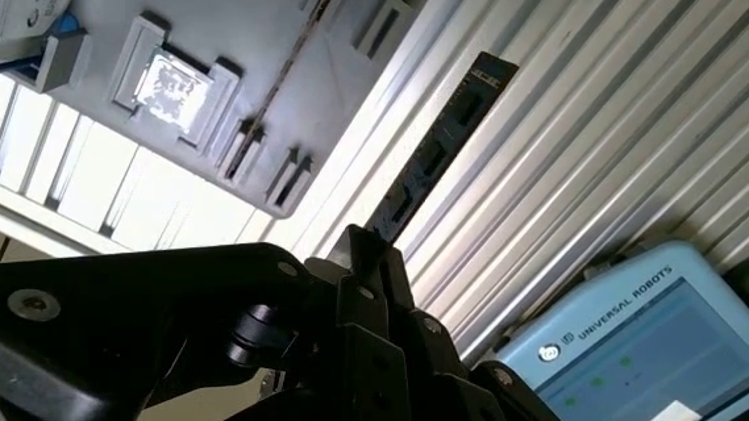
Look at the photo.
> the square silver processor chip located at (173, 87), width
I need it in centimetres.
Around 3.8 cm.
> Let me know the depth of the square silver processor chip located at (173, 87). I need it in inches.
Around 12.1 in.
